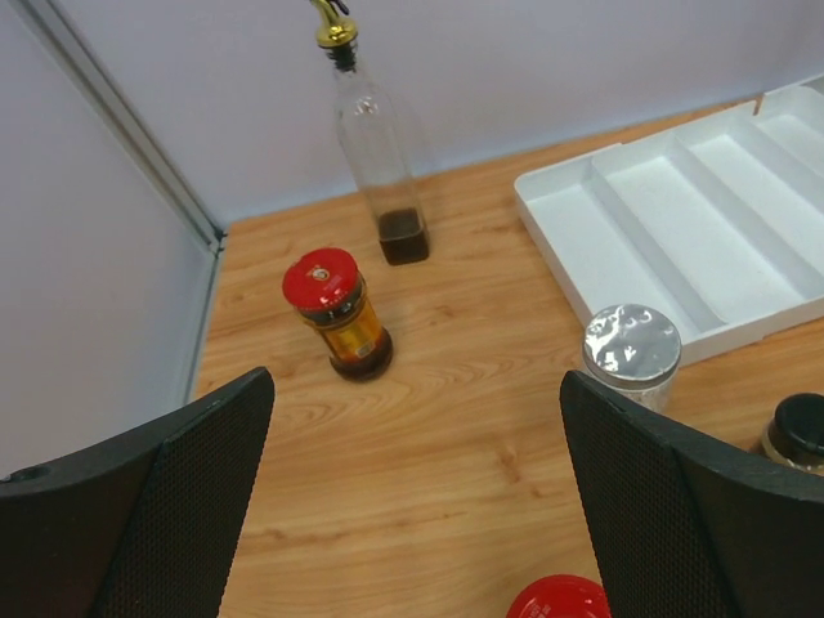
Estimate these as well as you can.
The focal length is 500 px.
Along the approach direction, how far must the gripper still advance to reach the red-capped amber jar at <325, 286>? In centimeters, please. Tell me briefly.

20.4 cm more.

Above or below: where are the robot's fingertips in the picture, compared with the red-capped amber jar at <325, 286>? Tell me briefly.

In the picture, the robot's fingertips are below the red-capped amber jar at <325, 286>.

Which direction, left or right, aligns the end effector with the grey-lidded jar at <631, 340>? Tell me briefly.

Right for the grey-lidded jar at <631, 340>.

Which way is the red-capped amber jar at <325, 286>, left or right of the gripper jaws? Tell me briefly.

Left, as far as I can tell.

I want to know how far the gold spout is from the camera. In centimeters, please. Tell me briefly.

Roughly 40.2 cm from the viewpoint.

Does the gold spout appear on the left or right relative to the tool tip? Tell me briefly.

Left, that's it.

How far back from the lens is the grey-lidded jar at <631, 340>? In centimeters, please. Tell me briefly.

Approximately 30.7 cm.

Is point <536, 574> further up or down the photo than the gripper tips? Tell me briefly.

Point <536, 574> is further down in the photo.

